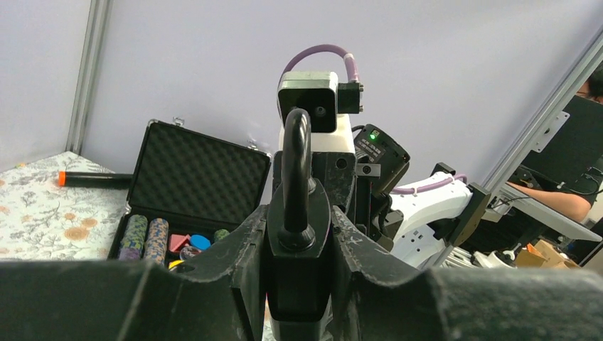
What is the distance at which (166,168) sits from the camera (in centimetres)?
69.6

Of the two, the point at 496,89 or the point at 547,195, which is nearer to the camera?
the point at 496,89

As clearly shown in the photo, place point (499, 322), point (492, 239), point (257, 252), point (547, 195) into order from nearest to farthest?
point (499, 322) → point (257, 252) → point (547, 195) → point (492, 239)

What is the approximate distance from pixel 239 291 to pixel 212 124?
2.519ft

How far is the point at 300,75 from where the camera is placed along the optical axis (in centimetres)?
22.1

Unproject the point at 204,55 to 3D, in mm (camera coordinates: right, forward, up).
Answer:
(-241, 743, 289)

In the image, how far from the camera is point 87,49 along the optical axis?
0.741m

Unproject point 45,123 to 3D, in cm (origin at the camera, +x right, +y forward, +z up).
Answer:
(-62.1, 72.9, 12.2)

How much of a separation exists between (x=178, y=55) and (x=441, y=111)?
65.2cm

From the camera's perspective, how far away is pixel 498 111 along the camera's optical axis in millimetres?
712

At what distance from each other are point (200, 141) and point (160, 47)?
0.264m

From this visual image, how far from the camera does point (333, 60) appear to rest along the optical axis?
0.709 meters

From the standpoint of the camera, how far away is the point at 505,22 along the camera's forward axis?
2.132 feet

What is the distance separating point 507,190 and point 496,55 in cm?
42.7

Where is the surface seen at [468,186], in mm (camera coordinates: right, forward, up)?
(257, 473, -20)

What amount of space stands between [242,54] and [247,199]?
1.171 feet

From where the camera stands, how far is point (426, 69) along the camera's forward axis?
698mm

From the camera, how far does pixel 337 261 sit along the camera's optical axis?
4.08 inches

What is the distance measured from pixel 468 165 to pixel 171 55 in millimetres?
791

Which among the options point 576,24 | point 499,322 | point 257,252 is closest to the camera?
point 499,322

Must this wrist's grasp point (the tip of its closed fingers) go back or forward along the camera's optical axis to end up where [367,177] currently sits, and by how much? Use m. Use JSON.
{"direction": "forward", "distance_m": 0.077}

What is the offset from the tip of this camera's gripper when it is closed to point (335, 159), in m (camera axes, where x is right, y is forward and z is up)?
(0.025, 0.061, 0.029)

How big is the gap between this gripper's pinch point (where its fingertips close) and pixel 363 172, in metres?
0.094

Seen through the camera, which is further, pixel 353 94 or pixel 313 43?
pixel 313 43

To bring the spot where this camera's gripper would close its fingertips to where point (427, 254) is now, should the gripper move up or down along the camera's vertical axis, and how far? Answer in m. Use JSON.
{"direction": "down", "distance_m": 0.119}

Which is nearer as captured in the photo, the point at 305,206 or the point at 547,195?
the point at 305,206

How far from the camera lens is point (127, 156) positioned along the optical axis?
85.3 centimetres
